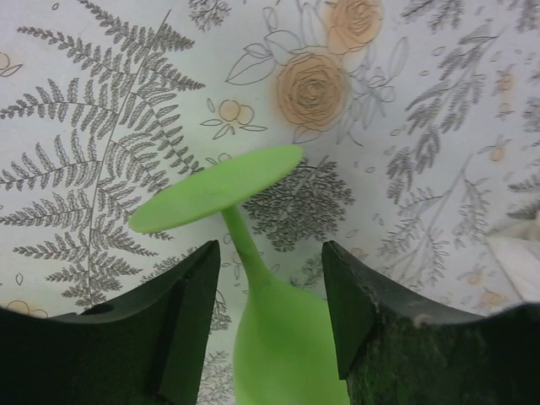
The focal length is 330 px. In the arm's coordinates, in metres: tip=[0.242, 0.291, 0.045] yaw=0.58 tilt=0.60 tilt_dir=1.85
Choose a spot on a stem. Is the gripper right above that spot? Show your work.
Stem: at (240, 238)
Spot straight below the gripper: (258, 219)
Gap right in the picture ≈ -0.011 m
Gap up in the picture ≈ -0.006 m
Picture right, in the arm's axes = (cos(yaw), sin(yaw)) = (cos(0.58), sin(0.58)) = (0.836, 0.548)
Picture up, in the arm's axes = (-sin(yaw), cos(yaw)) = (-0.548, 0.836)
Move = gap right × picture right + gap up × picture up = -0.011 × (0.836, 0.548) + (-0.006) × (-0.548, 0.836) = (-0.006, -0.011) m
New position = tip + move = (0.242, 0.291) + (-0.006, -0.011) = (0.236, 0.280) m
Length of the move = √((-0.006)² + (-0.011)²) = 0.013 m
Lined up (within 0.02 m)? 0.013 < 0.02, so yes
